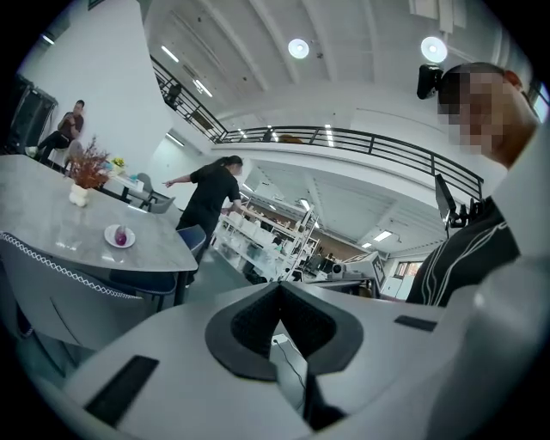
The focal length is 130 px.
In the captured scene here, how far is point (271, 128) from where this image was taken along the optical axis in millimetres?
3638

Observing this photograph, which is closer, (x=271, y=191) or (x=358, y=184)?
(x=358, y=184)

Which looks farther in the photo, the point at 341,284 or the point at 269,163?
the point at 269,163

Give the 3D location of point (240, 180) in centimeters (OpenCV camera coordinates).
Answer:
(-96.8, -101.5, 326.7)

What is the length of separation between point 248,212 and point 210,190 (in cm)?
149.5

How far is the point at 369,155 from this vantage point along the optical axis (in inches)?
74.65

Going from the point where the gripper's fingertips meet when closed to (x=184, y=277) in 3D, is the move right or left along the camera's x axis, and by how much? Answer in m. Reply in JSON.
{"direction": "left", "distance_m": 0.448}

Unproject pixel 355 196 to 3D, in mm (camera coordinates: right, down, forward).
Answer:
(1971, -583, 2965)

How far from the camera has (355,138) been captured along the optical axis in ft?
7.86

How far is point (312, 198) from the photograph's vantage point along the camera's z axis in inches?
157.29

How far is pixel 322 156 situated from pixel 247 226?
212.0 cm

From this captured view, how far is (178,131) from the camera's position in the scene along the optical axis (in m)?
3.17

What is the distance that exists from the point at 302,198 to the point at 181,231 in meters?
3.92

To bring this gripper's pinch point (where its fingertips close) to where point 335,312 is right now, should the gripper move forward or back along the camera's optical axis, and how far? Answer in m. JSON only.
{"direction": "back", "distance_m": 0.052}

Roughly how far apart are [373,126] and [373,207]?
6.540 ft

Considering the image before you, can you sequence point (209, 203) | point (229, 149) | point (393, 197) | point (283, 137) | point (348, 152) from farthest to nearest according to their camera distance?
point (229, 149)
point (283, 137)
point (348, 152)
point (393, 197)
point (209, 203)

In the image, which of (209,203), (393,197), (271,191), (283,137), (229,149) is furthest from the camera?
(229,149)

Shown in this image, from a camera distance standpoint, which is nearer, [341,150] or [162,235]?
[162,235]

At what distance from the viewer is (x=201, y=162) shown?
16.359ft

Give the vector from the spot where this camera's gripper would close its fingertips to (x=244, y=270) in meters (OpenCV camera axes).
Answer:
(-0.741, 1.093, 2.656)

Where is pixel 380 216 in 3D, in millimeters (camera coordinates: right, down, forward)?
(2853, -68, 3048)

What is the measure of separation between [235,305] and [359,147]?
331.2 cm

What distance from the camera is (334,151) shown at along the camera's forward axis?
2201mm

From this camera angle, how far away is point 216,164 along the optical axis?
4.368 feet

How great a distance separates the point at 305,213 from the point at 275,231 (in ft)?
2.53

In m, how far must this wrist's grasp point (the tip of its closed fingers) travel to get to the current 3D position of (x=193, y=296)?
1.75

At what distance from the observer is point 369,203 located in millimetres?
2850
